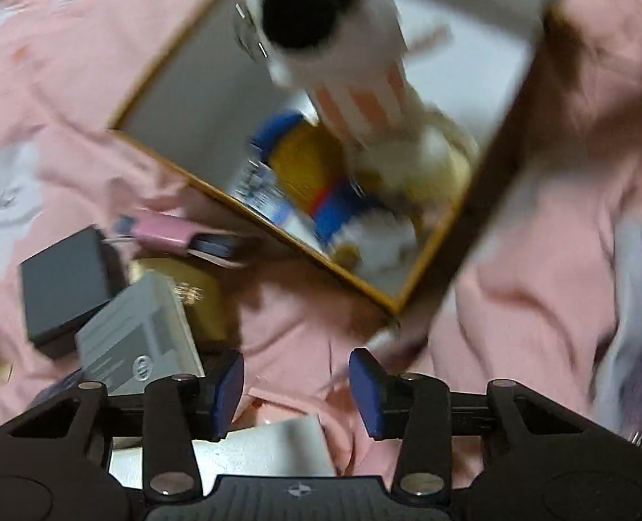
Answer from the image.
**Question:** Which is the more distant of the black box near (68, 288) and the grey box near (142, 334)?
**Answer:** black box

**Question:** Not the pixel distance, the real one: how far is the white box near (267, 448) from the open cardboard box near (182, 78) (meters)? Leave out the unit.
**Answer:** 0.249

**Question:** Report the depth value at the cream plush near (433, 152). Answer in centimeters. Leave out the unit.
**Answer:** 25.7

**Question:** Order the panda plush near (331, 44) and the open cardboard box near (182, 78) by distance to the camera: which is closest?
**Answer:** panda plush

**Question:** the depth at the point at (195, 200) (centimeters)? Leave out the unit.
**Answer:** 33.4

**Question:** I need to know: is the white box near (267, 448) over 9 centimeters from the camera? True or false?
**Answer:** True

